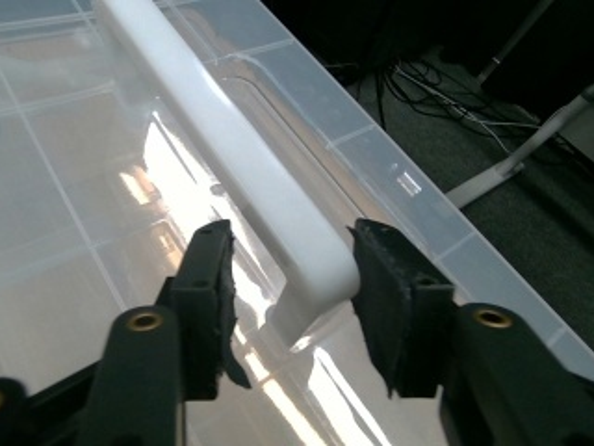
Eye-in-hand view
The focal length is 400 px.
Query: Tell me if the spot at pixel (457, 173) is nearer to the camera than 0.78 meters.
Options: Yes | No
Result: No
Query: Tell me if the spot at pixel (390, 47) is nearer to the camera than 0.9 meters.
Options: Yes | No
Result: No
Query: Tell me if the spot at pixel (444, 132) is nearer to the camera than 2 meters.
Options: No | Yes
Result: Yes
Query: Tell me if the spot at pixel (136, 268) is nearer to the camera than 0.09 meters.
Options: No | Yes
Result: No
